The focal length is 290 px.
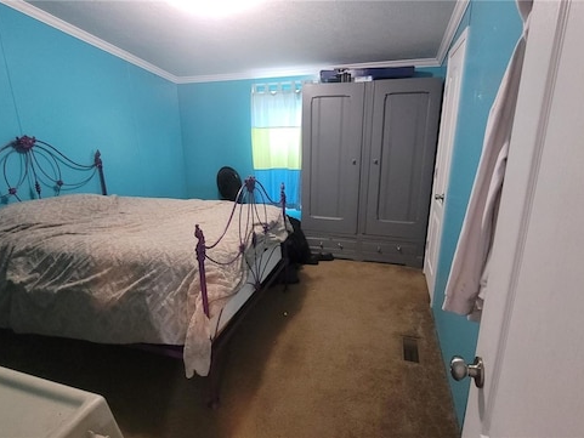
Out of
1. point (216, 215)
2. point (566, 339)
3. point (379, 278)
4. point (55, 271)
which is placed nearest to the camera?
point (566, 339)

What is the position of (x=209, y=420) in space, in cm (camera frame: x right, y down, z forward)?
(-42, 102, 146)

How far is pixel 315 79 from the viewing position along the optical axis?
12.1 feet

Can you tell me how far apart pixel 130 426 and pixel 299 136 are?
3327 mm

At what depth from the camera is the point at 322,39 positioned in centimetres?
275

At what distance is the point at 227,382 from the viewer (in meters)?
1.69

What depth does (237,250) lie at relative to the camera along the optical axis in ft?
5.50

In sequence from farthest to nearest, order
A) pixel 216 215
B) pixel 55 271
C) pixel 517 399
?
pixel 216 215
pixel 55 271
pixel 517 399

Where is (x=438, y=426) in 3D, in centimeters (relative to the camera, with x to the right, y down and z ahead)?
(72, 102, 145)

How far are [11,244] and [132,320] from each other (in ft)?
3.05

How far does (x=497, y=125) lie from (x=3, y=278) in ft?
7.92

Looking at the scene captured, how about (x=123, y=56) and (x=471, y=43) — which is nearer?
(x=471, y=43)

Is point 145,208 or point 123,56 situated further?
point 123,56

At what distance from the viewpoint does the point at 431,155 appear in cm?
302

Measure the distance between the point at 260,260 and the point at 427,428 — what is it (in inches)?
52.6

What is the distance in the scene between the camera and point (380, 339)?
6.83ft

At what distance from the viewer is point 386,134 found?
10.2ft

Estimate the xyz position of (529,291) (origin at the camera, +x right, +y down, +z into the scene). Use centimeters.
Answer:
(38, 12, 48)

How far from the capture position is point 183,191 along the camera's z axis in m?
4.37

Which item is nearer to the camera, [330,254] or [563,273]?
[563,273]

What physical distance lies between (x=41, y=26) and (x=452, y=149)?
3.30 metres

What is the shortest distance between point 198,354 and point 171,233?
77 centimetres

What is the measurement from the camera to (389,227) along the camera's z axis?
10.7 feet
